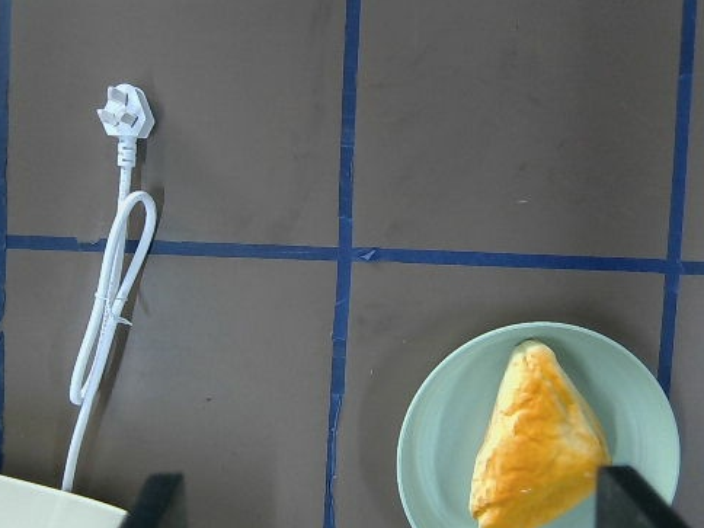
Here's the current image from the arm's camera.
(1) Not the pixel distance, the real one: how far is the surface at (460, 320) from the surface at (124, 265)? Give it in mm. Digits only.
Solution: 242
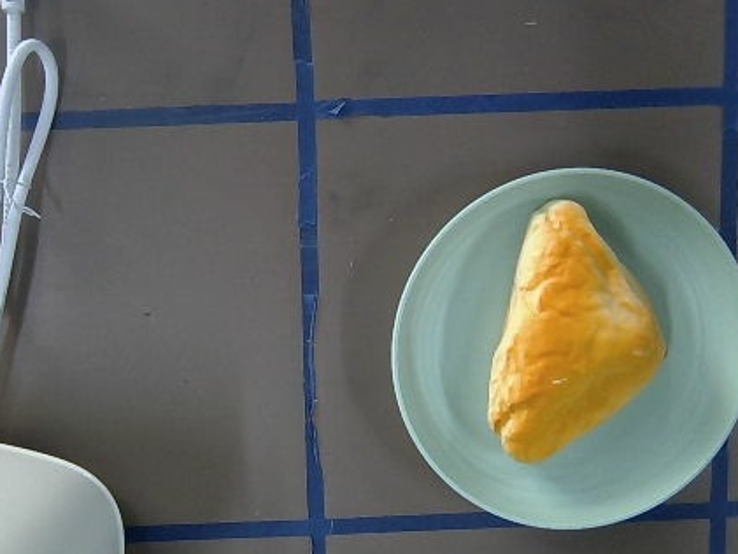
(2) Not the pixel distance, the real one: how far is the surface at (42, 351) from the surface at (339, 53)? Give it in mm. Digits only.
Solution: 234
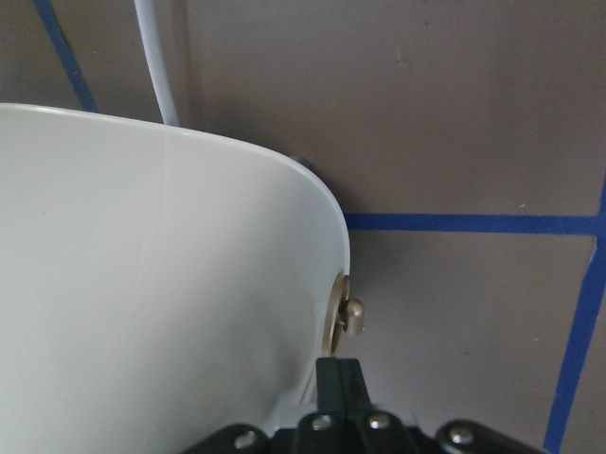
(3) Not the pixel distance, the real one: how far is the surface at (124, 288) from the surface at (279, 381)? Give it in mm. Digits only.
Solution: 84
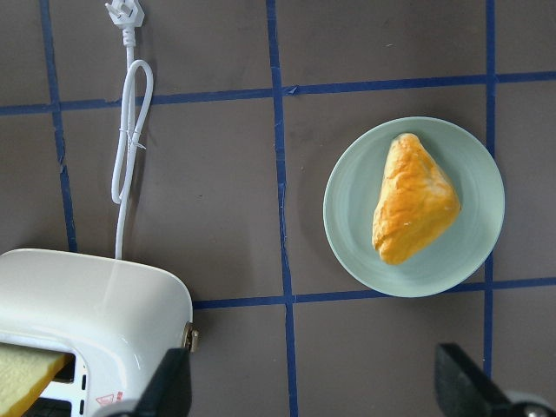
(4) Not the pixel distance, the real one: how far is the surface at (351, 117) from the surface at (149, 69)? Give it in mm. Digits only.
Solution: 224
